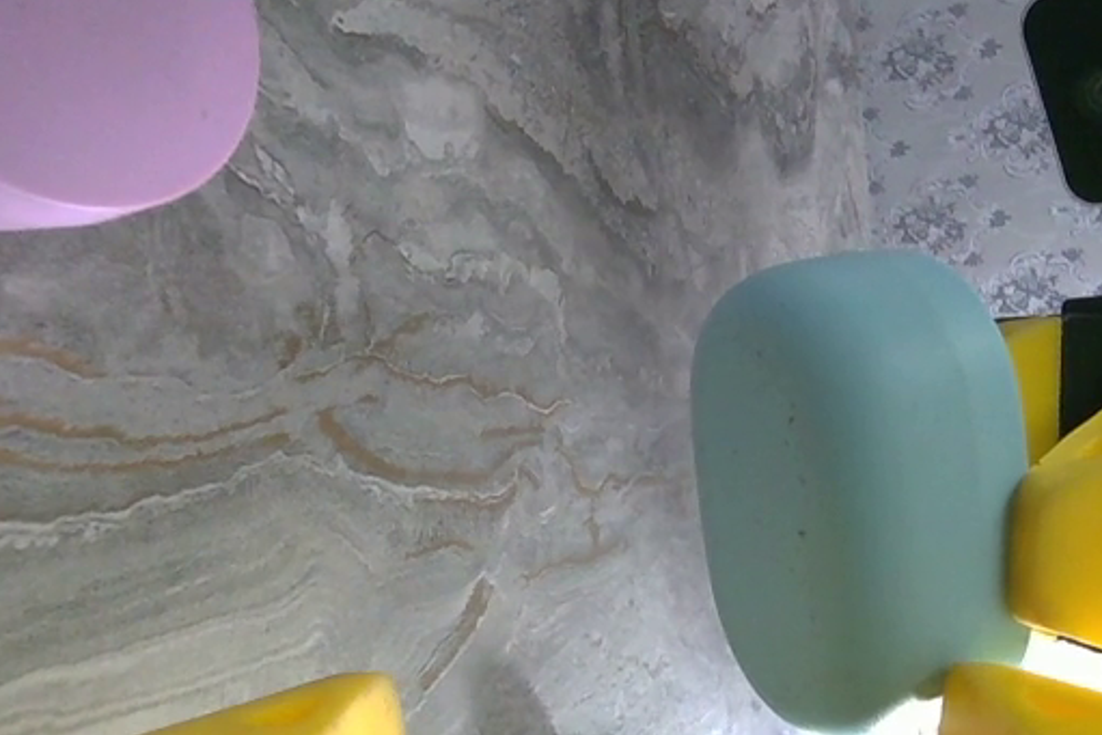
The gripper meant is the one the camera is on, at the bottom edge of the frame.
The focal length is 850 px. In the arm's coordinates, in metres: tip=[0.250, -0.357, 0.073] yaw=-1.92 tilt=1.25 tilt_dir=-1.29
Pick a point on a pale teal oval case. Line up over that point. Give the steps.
Pale teal oval case: at (855, 399)
Going straight down, the gripper lands at: (279, 675)
Error right in the image ≈ -0.002 m
Error up in the image ≈ 0.033 m
Image right, in the arm's axes = (cos(yaw), sin(yaw)) = (cos(-1.92), sin(-1.92)) = (-0.342, -0.940)
Image up, in the arm's axes = (-sin(yaw), cos(yaw)) = (0.940, -0.342)
Move = error right * image right + error up * image up = -0.002 * (-0.342, -0.940) + 0.033 * (0.940, -0.342) = (0.032, -0.009) m
Target = tip + move = (0.250, -0.357) + (0.032, -0.009) = (0.282, -0.366) m
Length of the move = sqrt(0.032^2 + (-0.009)^2) = 0.033 m
Already lined up (within 0.02 m)? 0.033 >= 0.02, so no
